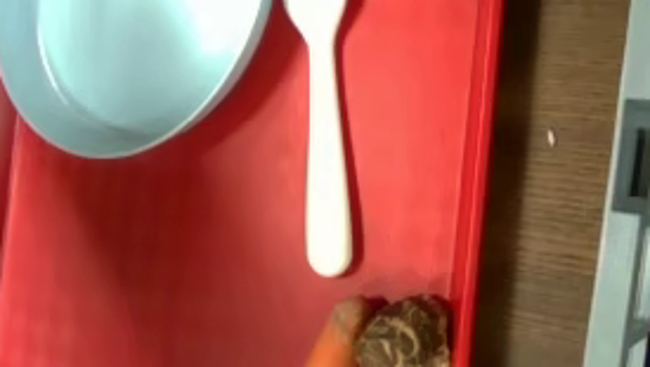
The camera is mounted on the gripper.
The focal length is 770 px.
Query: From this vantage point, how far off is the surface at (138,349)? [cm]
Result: Approximately 39.7 centimeters
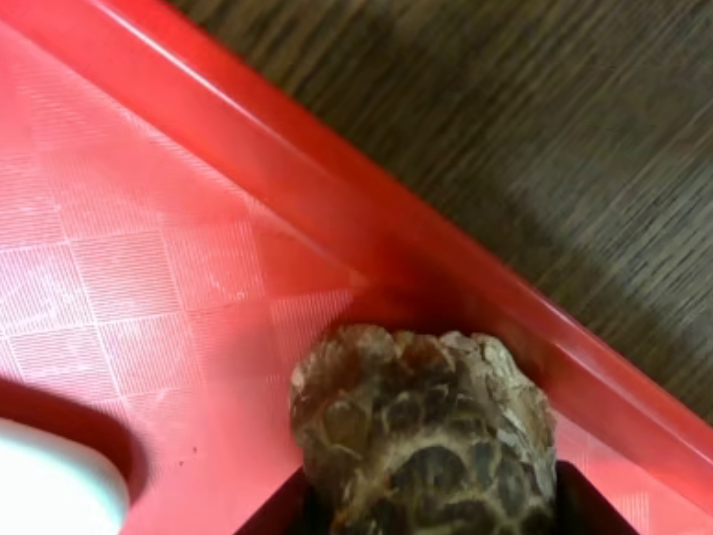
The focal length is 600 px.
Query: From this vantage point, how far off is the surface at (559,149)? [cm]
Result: Approximately 8.4 centimeters
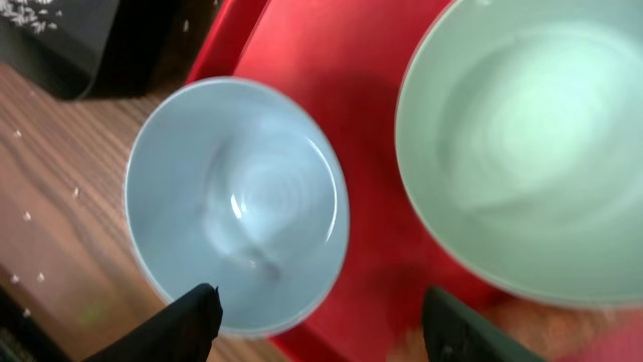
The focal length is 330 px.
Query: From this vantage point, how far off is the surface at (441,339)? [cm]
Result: Approximately 8.1 centimeters
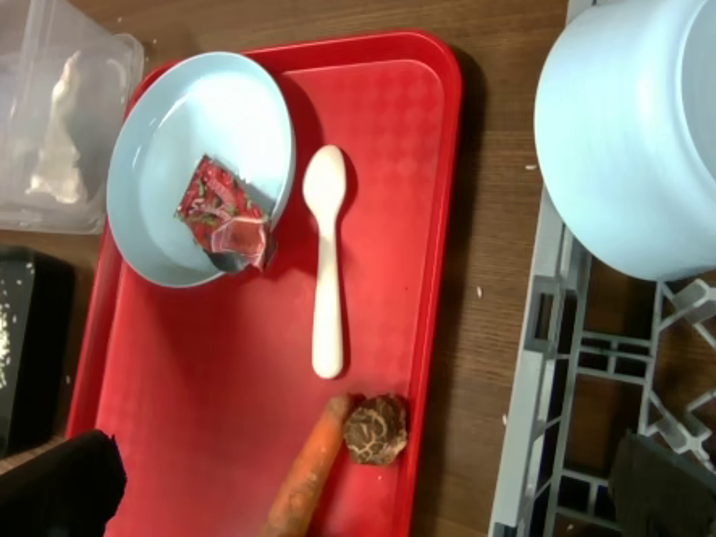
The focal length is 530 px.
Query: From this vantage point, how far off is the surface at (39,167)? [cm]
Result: Approximately 40.6 centimeters
